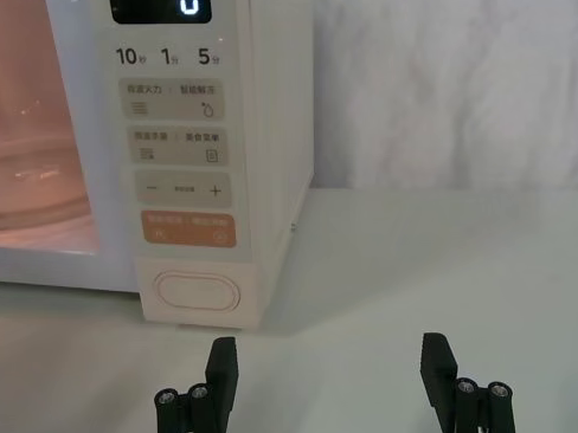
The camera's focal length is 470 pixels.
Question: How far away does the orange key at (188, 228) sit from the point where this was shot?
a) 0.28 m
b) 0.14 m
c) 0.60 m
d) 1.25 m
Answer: a)

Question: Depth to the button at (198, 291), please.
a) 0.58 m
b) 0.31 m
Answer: b)

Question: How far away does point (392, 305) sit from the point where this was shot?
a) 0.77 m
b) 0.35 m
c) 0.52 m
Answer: b)

